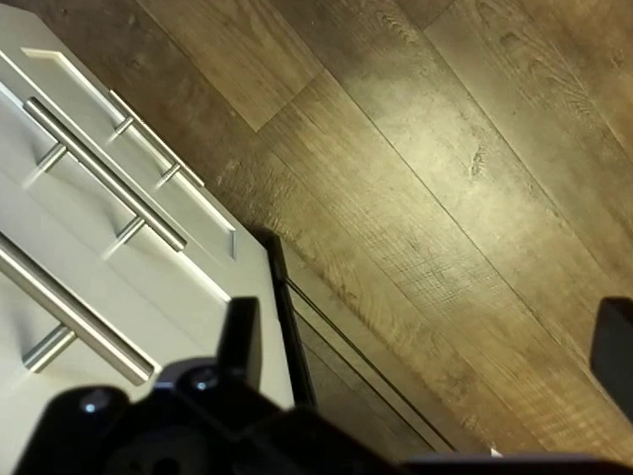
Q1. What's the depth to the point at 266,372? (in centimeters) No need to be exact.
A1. 50 centimeters

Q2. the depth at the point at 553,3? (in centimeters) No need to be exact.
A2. 104 centimeters

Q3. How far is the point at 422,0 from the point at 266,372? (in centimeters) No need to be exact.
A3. 74 centimeters

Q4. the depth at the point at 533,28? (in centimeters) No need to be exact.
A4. 104 centimeters

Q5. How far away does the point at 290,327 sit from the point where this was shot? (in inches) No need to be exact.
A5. 26 inches

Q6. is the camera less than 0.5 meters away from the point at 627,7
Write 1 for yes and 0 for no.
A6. 0

